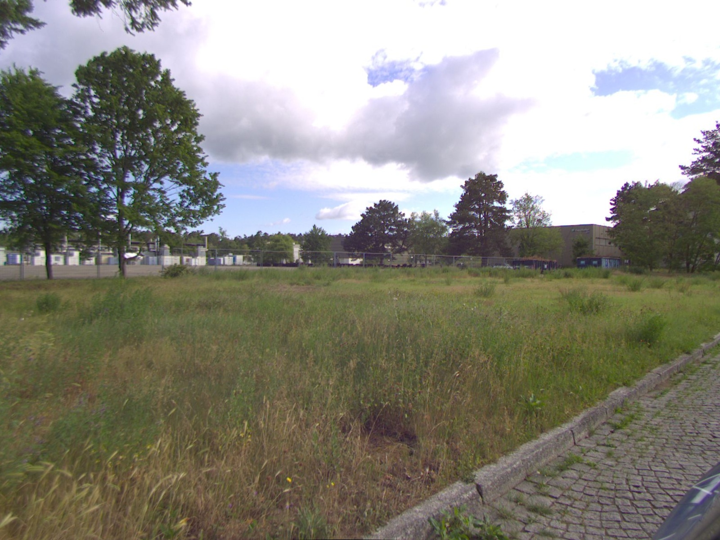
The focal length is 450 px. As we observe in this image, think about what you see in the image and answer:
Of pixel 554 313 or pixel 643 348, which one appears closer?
pixel 643 348

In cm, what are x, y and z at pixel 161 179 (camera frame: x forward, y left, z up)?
(2625, 1185, 518)

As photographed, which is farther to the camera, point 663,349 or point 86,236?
point 86,236

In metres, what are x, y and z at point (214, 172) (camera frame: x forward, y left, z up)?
(25.30, 8.33, 5.36)

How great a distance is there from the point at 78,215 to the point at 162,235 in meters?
3.94

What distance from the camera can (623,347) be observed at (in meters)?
6.84

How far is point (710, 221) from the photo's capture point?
44008 millimetres

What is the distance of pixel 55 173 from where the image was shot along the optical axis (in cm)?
2026

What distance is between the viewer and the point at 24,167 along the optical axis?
18199mm

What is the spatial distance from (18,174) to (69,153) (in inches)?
104

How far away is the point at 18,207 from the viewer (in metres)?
19.1

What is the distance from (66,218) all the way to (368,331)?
19.5 m

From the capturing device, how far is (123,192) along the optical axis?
22495 mm

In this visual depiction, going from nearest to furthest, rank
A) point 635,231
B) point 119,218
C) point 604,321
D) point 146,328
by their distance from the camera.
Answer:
point 146,328 → point 604,321 → point 119,218 → point 635,231

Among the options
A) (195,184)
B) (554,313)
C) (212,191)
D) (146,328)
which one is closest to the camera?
(146,328)

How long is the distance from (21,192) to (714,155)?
75.8 metres

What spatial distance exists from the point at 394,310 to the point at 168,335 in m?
4.18

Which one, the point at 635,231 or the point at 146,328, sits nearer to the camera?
the point at 146,328

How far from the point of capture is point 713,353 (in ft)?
26.4

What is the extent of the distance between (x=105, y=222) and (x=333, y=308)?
48.7 feet

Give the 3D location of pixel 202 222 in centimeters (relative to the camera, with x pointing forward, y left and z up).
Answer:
(2571, 920, 266)

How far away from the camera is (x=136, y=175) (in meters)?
24.7

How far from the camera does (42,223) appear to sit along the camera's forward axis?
19953 mm
